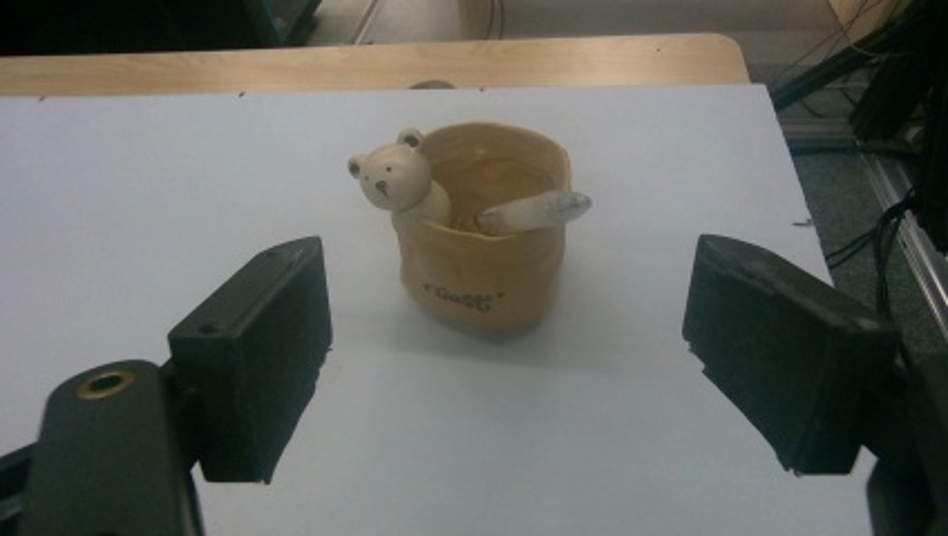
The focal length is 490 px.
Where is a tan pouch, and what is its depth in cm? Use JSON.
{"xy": [479, 278], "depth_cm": 20.6}
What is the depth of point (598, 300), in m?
0.252
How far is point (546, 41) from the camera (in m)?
0.425
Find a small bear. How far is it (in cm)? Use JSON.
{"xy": [390, 170], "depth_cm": 17.8}
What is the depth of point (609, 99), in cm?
34.3
